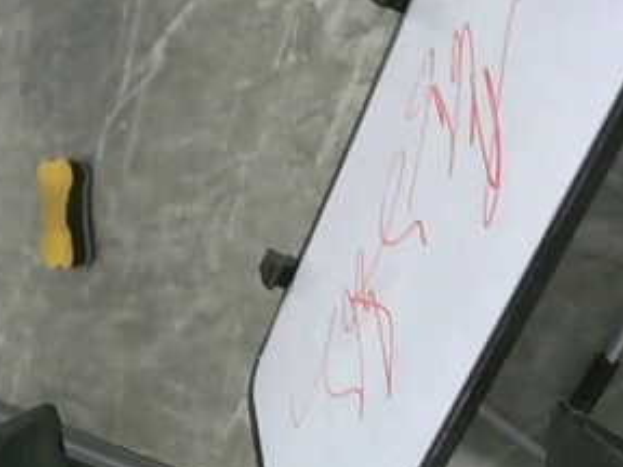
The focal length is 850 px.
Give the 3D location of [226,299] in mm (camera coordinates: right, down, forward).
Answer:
(-51, 40, 507)

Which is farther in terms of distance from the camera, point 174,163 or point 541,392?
point 174,163

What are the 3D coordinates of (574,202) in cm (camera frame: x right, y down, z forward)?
(6.6, -0.8, 21.2)

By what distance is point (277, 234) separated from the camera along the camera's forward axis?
18.90 inches

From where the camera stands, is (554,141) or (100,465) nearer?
(554,141)

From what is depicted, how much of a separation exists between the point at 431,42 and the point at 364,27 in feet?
0.324

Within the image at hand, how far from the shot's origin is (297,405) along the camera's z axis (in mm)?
366

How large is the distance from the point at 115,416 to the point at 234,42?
264mm

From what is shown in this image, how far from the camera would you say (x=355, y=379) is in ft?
1.018

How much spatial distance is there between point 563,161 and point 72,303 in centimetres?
45.8

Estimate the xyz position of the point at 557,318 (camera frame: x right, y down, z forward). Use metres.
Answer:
(0.109, 0.038, 0.373)

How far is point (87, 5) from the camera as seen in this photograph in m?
0.590

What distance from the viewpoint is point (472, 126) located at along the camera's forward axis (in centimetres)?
28.4

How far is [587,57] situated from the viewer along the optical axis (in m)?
0.228

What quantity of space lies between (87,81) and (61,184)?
0.239ft

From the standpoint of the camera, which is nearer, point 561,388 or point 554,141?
point 554,141

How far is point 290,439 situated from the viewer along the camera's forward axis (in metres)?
0.358

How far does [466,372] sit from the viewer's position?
0.234 meters

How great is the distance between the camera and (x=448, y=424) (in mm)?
235

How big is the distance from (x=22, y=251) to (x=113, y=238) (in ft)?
0.364

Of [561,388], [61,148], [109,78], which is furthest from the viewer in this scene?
[61,148]

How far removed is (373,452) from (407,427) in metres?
0.023

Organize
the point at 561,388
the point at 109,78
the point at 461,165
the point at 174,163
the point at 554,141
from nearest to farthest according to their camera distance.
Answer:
the point at 554,141 < the point at 461,165 < the point at 561,388 < the point at 174,163 < the point at 109,78
